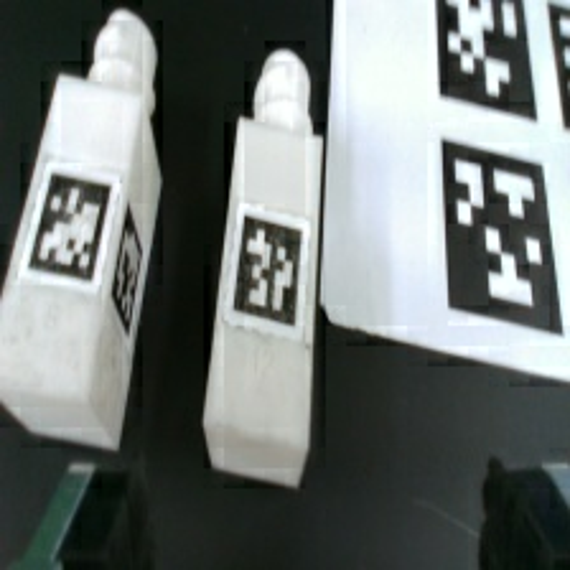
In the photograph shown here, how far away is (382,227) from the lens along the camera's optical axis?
0.174 meters

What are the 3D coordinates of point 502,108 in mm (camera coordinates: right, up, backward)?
(105, 48, -198)

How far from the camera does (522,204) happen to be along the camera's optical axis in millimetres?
184

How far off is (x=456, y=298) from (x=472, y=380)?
20mm

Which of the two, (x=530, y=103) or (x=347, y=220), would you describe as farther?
(x=530, y=103)

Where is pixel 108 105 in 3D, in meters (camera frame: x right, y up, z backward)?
(-0.063, 0.034, -0.141)

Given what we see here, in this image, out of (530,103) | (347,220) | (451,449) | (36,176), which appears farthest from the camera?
(530,103)

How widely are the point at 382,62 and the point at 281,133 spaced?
3.15 inches

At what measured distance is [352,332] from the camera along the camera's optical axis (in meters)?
0.161

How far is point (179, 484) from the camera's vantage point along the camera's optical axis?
0.459ft

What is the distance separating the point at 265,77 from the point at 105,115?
0.059 m

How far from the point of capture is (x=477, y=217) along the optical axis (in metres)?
0.180

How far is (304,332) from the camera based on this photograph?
0.125 meters

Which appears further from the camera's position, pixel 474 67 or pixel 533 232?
pixel 474 67

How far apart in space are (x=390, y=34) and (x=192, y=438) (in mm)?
146

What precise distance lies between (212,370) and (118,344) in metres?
0.038

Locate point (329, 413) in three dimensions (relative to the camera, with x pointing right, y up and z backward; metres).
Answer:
(0.015, -0.028, -0.151)

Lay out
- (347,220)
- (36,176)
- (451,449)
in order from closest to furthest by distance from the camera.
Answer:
(36,176), (451,449), (347,220)

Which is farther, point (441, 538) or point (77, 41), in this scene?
point (77, 41)

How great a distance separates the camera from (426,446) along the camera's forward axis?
152mm

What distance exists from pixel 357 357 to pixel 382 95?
7.8cm

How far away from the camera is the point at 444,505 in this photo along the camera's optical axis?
146 millimetres

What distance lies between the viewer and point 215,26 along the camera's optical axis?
196mm
